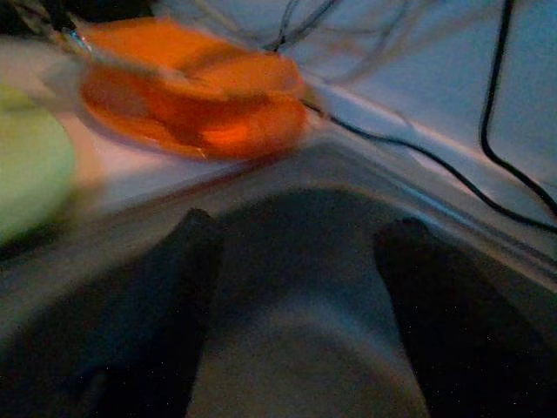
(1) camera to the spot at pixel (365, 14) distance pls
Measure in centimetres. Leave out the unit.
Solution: 36.9
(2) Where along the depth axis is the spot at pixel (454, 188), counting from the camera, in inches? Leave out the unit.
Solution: 14.5
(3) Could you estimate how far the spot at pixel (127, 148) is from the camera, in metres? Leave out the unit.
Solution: 0.283
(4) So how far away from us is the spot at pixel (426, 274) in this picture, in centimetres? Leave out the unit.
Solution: 7.8
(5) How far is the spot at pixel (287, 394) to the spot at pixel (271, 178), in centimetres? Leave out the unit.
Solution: 20.1
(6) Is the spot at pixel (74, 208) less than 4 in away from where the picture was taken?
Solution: Nope.
